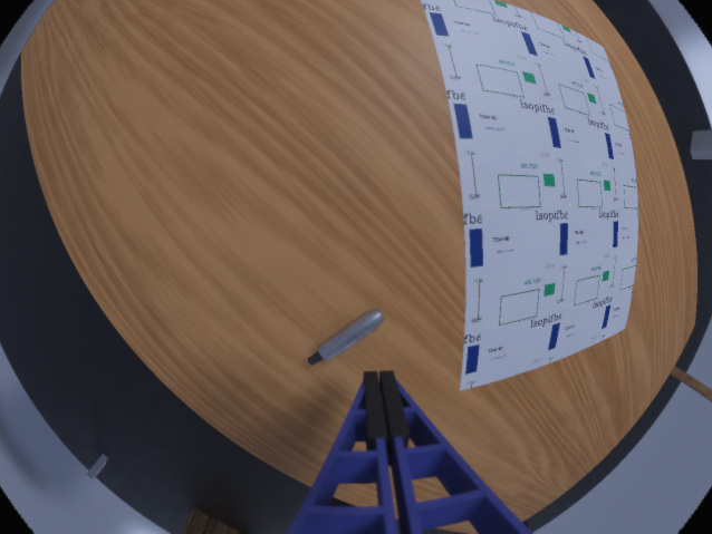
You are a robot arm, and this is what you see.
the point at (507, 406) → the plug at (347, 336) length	6 inches
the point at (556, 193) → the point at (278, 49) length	8 inches
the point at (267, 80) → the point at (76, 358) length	77 inches
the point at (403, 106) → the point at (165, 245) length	7 inches
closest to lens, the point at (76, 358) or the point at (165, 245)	the point at (165, 245)
